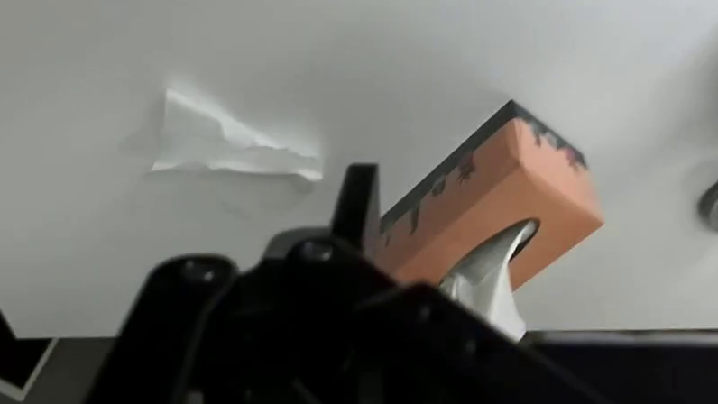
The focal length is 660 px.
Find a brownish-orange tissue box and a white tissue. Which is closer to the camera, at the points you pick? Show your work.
Brownish-orange tissue box: at (510, 179), depth: about 63.1 cm
White tissue: at (209, 142), depth: about 74.6 cm
Depths: 63.1 < 74.6
Closer: brownish-orange tissue box
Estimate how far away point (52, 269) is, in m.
0.88
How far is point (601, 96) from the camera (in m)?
0.74
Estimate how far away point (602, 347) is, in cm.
9.6
